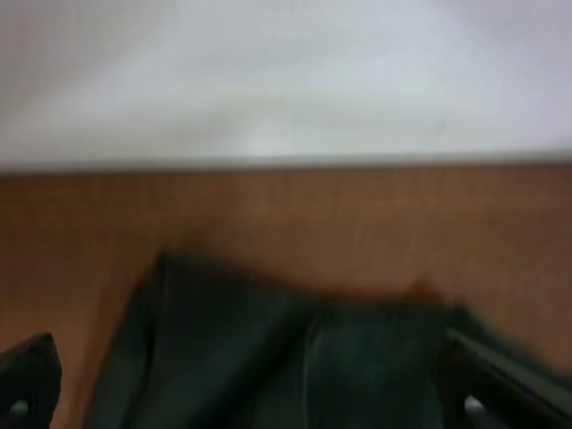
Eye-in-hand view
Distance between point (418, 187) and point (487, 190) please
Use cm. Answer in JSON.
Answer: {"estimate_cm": 3.5}
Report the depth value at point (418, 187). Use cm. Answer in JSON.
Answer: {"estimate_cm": 20.7}
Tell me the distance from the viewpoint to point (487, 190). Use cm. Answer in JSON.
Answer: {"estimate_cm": 20.9}
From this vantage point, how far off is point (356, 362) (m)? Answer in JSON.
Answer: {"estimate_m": 0.178}
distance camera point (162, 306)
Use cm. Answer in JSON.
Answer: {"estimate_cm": 18.0}
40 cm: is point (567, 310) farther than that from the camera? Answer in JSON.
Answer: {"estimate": false}
